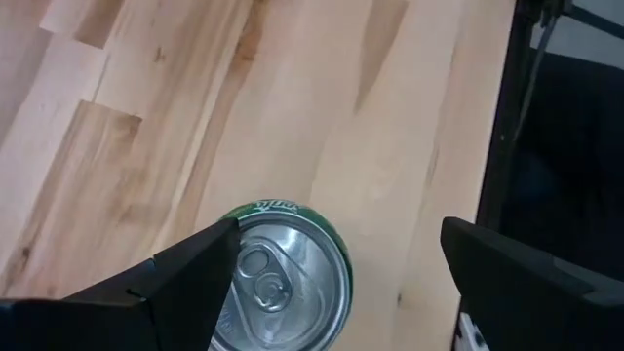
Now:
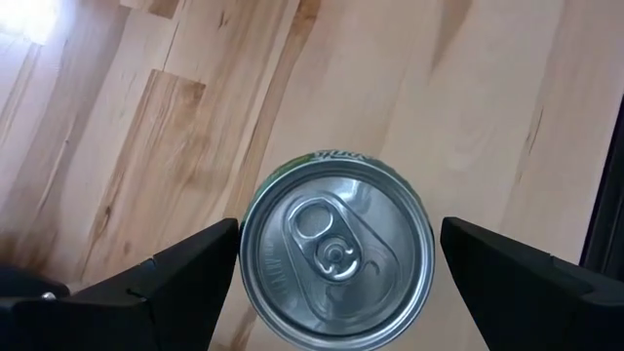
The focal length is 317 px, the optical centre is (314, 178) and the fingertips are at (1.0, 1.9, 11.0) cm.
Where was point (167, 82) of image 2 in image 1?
[97, 114]
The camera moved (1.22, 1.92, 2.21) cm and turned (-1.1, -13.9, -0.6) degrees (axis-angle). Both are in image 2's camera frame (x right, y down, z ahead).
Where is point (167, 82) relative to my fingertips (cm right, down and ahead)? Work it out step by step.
In image 1: (97, 114)
Lens distortion: small
Without the rotation = (97, 114) rotated by (1.1, 13.9, 0.6) degrees = (196, 114)
Shift in y = 114 − 82 = 32 px
Pixels from centre = 114 − 178 = -64 px
Depth = (focal length × move down − pixels from centre × move ahead) / shift = (317 × 1.92 − (-64) × 2.21) / 32 = (608.64 − (-141.44)) / 32 = 750.08 / 32 = 23.4 cm
Right of the camera = (x − centre x) × depth / focal length = (167 − 314) × 23.4 / 317 = -10.9 cm
Down from the camera = (y − centre y) × depth / focal length = (82 − 178) × 23.4 / 317 = -7.1 cm
Offset = (right, down, depth) − fingertips = (-10.9, -7.1, 23.4) − (1.0, 1.9, 11.0) = (-11.9, -9.0, 12.4) cm
Between the fingers? no
